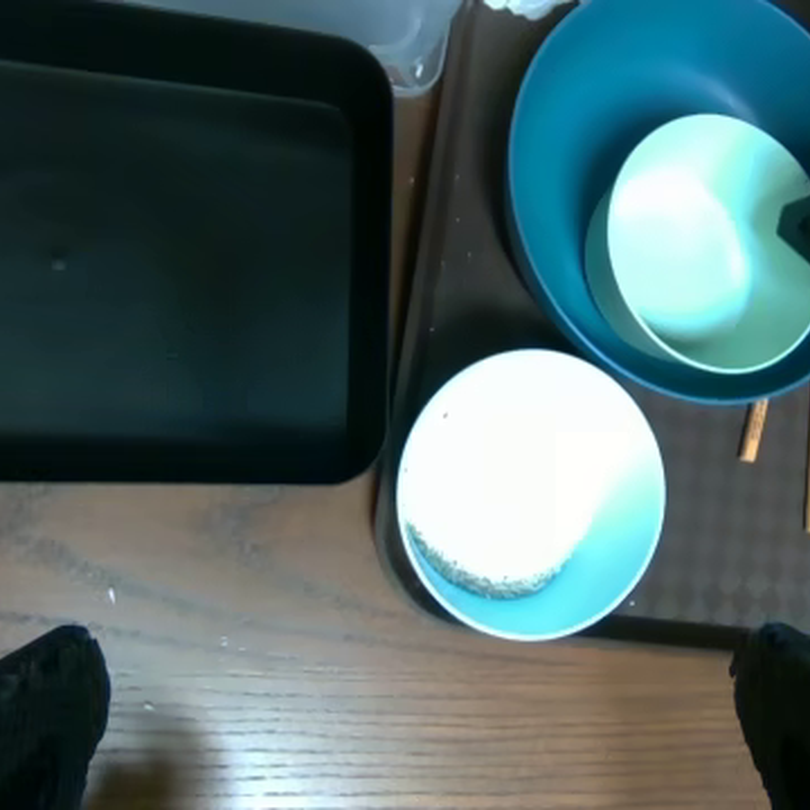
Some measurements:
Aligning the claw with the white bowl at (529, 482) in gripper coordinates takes 5 cm right and 11 cm down.
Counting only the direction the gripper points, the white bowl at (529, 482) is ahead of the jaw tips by 22 cm.
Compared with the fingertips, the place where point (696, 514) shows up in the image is higher.
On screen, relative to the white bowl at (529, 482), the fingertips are lower.
